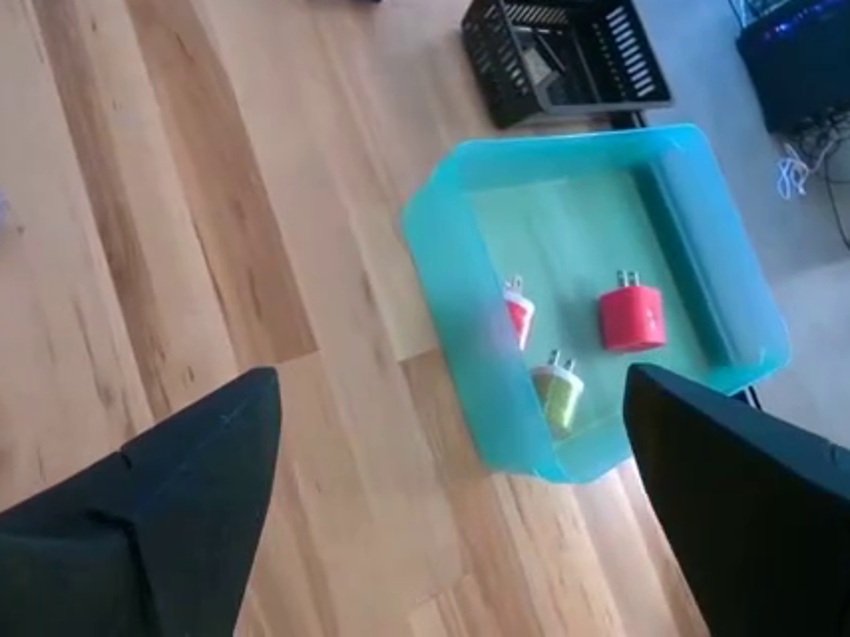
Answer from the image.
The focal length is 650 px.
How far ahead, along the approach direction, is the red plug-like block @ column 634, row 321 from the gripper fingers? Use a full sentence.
The forward offset of the red plug-like block @ column 634, row 321 from the gripper's fingertips along the gripper's axis is 29.5 cm.
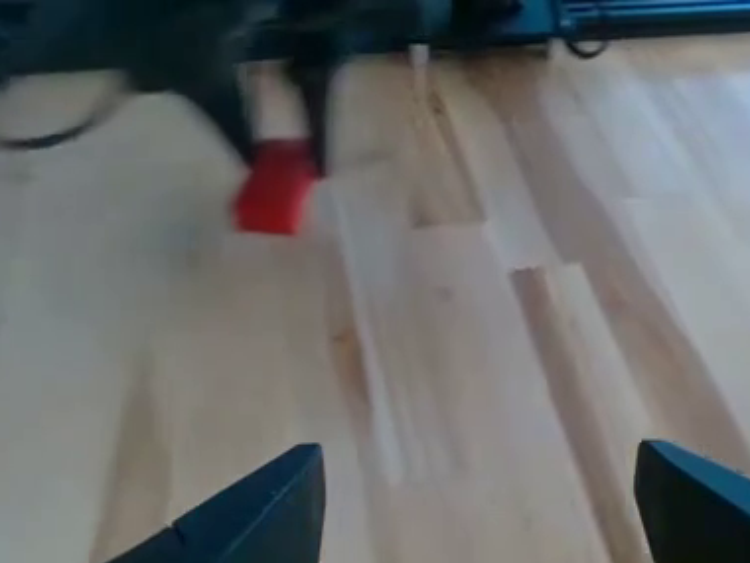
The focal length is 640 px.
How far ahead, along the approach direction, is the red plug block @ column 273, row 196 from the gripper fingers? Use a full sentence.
The forward offset of the red plug block @ column 273, row 196 from the gripper's fingertips along the gripper's axis is 22.3 cm.
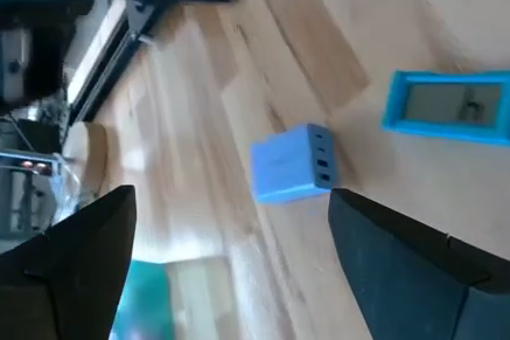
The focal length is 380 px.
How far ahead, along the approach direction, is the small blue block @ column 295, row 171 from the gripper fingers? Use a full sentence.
The forward offset of the small blue block @ column 295, row 171 from the gripper's fingertips along the gripper's axis is 13.7 cm.
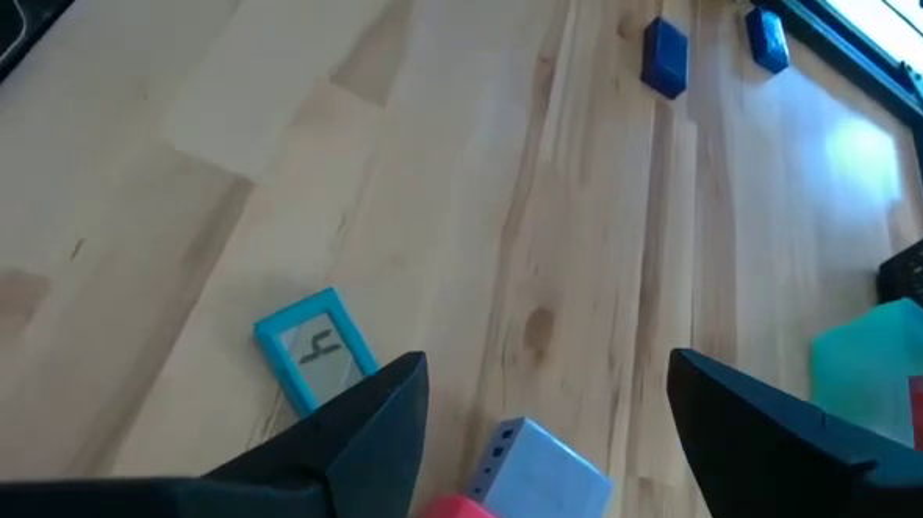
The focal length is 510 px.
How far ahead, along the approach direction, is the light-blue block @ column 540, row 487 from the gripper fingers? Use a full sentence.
The forward offset of the light-blue block @ column 540, row 487 from the gripper's fingertips along the gripper's axis is 7.7 cm.
